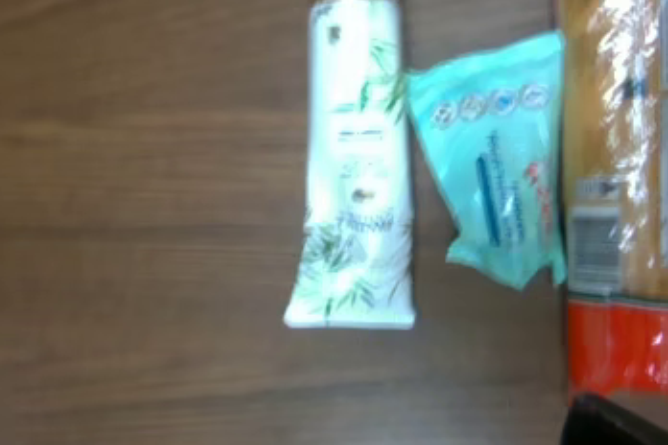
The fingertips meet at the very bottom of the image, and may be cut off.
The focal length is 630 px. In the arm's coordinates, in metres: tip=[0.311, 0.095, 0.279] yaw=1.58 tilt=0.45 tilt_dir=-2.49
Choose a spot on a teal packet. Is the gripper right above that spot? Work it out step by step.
Teal packet: at (484, 96)
Going straight down, the gripper lands at: (386, 229)
Error right in the picture ≈ 0.048 m
Error up in the picture ≈ 0.071 m
Picture right, in the arm's axes = (cos(yaw), sin(yaw)) = (cos(1.58), sin(1.58)) = (-0.009, 1.000)
Picture up, in the arm's axes = (-sin(yaw), cos(yaw)) = (-1.000, -0.009)
Move = error right · picture right + error up · picture up = 0.048 · (-0.009, 1.000) + 0.071 · (-1.000, -0.009) = (-0.071, 0.047) m
New position = tip + move = (0.311, 0.095) + (-0.071, 0.047) = (0.240, 0.142) m
Length of the move = √((-0.071)² + 0.047²) = 0.085 m
Lined up (within 0.02 m)? 0.085 ≥ 0.02, so no
